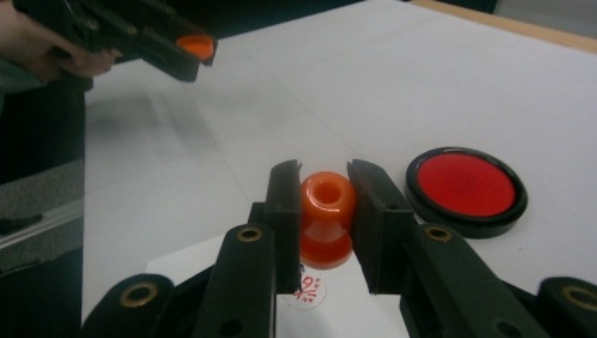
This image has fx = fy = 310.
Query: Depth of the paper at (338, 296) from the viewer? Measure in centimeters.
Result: It's 16.0 centimeters away.
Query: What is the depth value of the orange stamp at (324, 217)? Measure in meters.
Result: Depth: 0.084 meters.
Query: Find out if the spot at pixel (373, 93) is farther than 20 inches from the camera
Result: no
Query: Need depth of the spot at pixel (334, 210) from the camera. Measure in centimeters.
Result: It's 8.4 centimeters away.
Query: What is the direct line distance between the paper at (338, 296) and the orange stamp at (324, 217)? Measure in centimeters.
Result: 9.4 centimeters
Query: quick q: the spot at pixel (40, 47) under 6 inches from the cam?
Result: no
